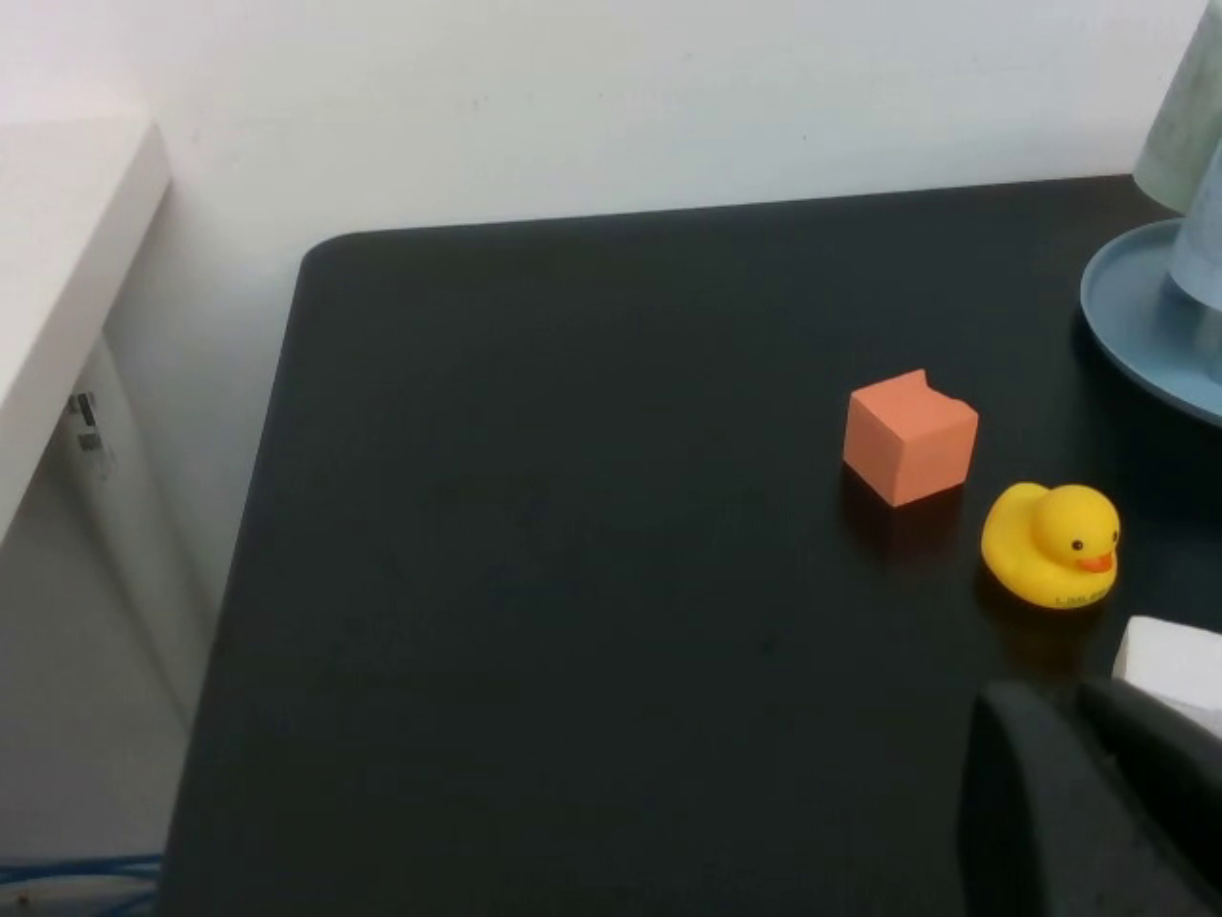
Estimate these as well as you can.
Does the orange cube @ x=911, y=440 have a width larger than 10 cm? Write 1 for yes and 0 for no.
0
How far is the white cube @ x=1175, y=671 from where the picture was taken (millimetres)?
It's roughly 411 mm from the lens.
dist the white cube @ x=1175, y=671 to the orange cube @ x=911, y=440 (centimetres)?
13.3 cm or so.
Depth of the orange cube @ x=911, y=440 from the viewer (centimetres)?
That's 48.6 cm.
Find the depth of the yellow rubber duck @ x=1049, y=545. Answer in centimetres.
Roughly 45.2 cm from the viewpoint.
